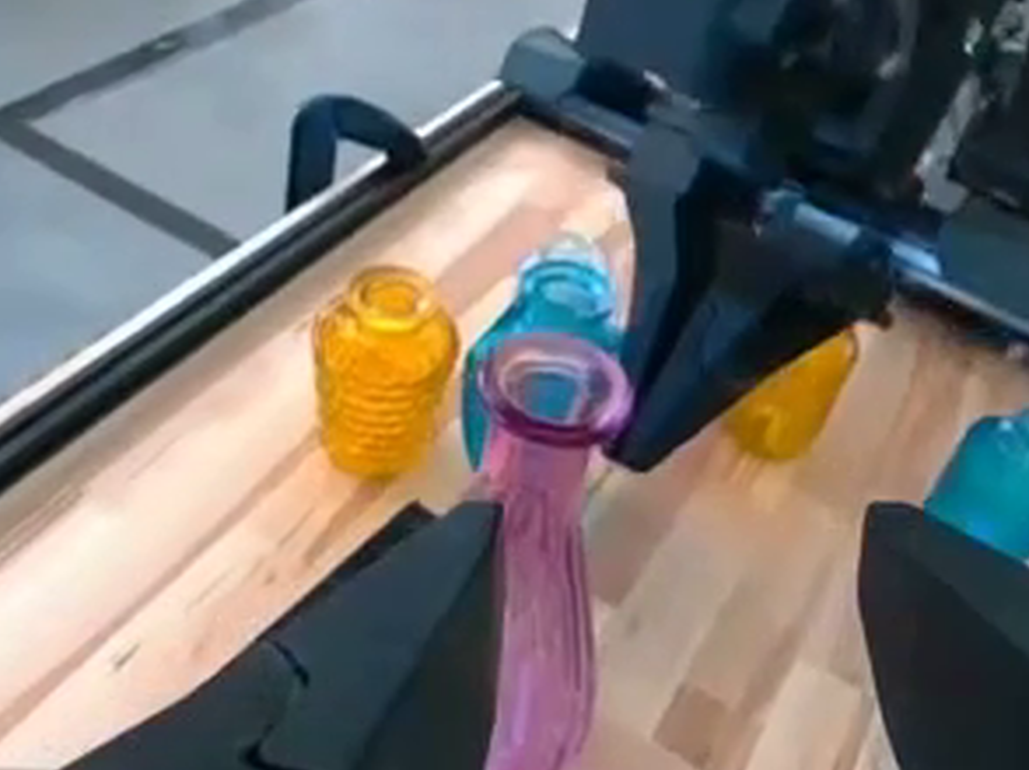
Input: How much jaw opening does the amber-yellow vase seen at (x=383, y=327) require?
(A) 0.015 m
(B) 0.025 m
(C) 0.067 m
(D) 0.041 m
Output: C
Input: Figure out the length of the amber-yellow vase seen at (x=383, y=327).
(A) 0.109 m
(B) 0.067 m
Output: A
Input: What's the camera's distance to the amber-yellow vase seen at (x=383, y=327)?
(A) 0.545 m
(B) 0.887 m
Output: A
